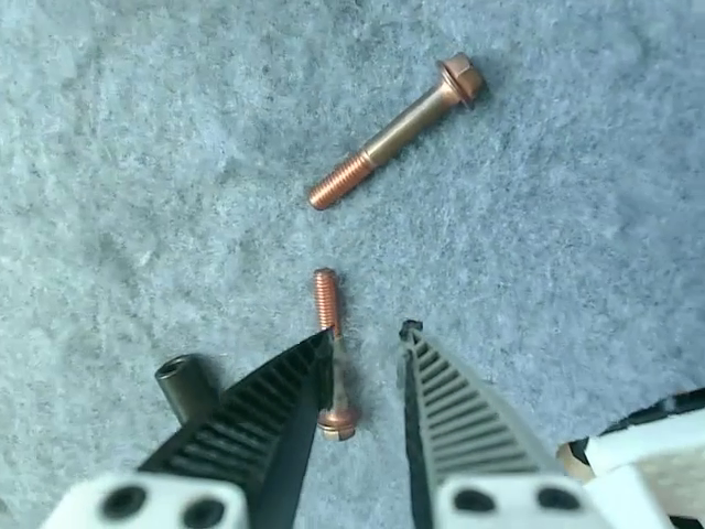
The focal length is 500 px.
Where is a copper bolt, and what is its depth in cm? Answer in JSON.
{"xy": [461, 83], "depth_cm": 16.2}
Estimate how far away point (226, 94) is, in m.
0.19
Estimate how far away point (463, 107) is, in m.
0.18
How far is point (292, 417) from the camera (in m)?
0.10
